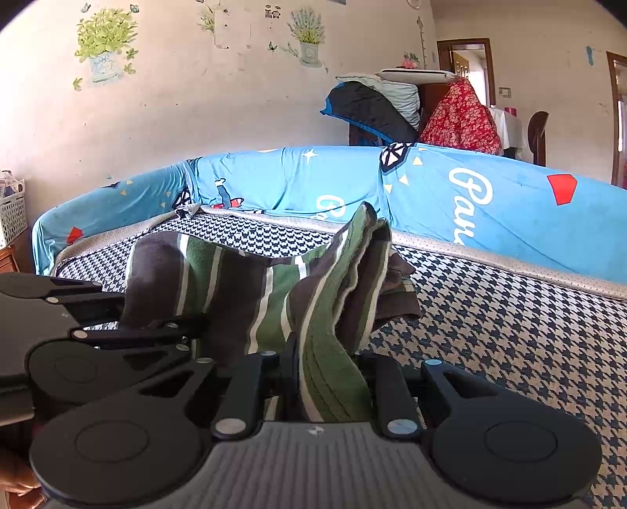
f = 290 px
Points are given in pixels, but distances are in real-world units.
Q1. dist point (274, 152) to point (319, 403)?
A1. About 72 cm

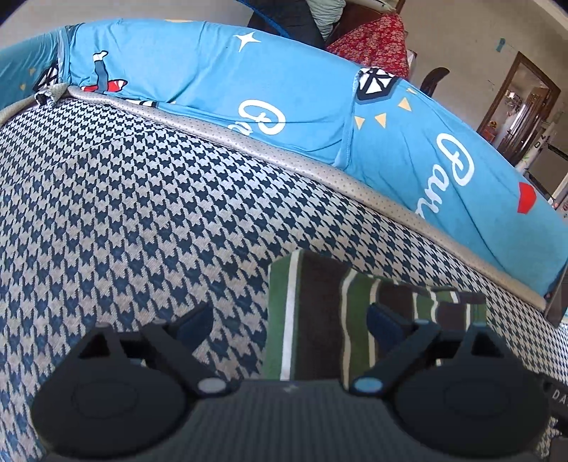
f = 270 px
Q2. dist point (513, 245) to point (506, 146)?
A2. About 442 cm

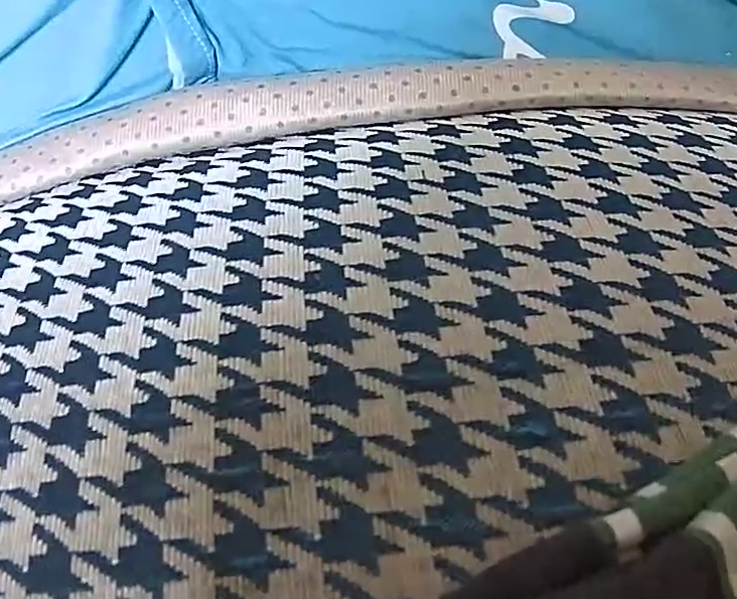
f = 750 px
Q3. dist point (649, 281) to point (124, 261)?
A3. About 17 cm

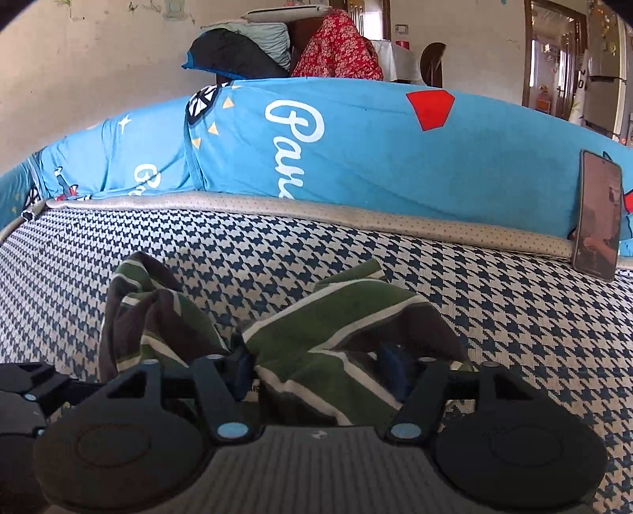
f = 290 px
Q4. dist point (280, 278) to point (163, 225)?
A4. About 22 cm

